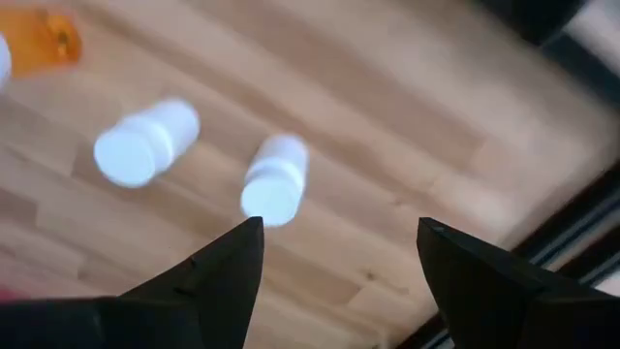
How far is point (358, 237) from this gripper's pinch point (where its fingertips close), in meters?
0.188

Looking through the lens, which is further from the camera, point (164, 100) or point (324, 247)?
point (324, 247)

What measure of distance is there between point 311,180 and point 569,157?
0.205 metres

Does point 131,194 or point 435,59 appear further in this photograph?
point 131,194

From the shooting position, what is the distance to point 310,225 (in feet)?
0.939

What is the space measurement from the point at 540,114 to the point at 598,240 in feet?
0.437

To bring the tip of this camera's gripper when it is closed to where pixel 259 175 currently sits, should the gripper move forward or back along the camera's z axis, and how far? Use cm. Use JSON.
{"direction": "forward", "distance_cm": 7.5}

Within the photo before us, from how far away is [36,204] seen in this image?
0.930 ft

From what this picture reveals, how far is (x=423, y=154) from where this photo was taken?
24.9 centimetres

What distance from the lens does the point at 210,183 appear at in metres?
0.268

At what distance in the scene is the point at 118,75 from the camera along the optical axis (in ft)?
0.746

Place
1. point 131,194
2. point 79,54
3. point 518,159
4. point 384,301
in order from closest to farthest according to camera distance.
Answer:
point 79,54, point 518,159, point 131,194, point 384,301

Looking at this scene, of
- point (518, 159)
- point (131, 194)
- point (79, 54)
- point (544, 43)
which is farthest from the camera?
point (131, 194)

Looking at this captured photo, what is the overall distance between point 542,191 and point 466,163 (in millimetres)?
73

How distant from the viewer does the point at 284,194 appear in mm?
189

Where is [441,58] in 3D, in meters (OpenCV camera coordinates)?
(0.086, -0.080, 0.215)

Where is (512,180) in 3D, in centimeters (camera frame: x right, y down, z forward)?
(16.3, 0.5, 25.8)

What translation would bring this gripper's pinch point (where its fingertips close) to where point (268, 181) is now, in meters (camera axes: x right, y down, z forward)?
(-0.038, -0.014, 0.076)

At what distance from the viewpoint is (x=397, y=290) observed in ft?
1.054

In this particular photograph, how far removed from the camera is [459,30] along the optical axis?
206 millimetres

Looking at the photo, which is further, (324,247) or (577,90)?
(324,247)

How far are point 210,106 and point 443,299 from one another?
0.206 metres

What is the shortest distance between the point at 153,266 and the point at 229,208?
0.370 ft

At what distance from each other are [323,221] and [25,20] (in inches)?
9.89

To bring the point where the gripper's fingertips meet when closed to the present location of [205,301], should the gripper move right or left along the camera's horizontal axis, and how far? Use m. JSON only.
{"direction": "left", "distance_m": 0.032}

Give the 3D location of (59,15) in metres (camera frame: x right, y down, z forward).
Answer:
(-0.169, -0.105, 0.206)

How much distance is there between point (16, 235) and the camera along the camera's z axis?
301mm
